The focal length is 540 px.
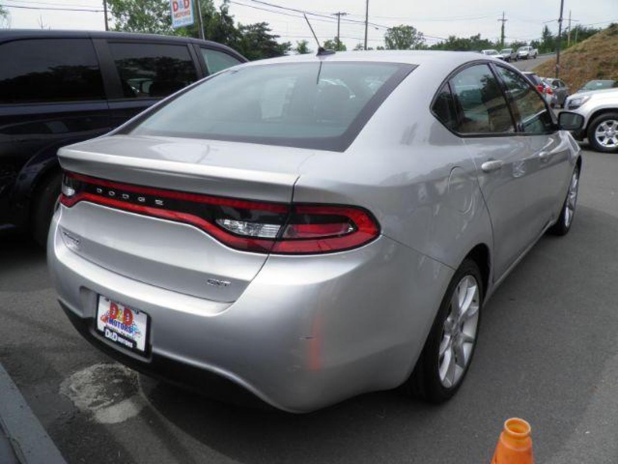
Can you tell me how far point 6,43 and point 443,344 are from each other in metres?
3.76

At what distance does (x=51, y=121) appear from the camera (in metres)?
4.16

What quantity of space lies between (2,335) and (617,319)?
3744mm

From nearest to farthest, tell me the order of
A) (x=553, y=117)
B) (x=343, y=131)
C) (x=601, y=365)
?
(x=343, y=131)
(x=601, y=365)
(x=553, y=117)

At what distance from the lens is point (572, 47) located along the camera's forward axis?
151ft

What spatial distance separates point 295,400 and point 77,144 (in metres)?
1.51

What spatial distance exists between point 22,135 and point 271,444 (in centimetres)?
305

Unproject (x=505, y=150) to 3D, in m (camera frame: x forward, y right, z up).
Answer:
(2.94, 1.06, 0.44)

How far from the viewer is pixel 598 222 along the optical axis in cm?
566

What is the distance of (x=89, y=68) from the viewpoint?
14.8 feet

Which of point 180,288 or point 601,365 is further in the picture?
point 601,365

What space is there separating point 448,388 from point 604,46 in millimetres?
45756

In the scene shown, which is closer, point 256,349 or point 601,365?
point 256,349

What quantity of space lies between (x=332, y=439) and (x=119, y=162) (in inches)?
55.5

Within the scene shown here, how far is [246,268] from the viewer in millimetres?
1785

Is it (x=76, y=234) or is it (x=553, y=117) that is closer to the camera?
(x=76, y=234)

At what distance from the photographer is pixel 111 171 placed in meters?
2.07

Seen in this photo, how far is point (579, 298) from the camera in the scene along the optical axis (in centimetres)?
375

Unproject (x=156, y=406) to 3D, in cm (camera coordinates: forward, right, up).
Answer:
(250, -70, -80)

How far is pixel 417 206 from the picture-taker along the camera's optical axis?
80.3 inches

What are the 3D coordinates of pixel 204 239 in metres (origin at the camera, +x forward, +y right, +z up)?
(1.86, -0.36, -0.03)

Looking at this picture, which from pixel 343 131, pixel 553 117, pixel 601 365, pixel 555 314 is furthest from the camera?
pixel 553 117

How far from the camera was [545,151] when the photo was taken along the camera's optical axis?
3.65 metres
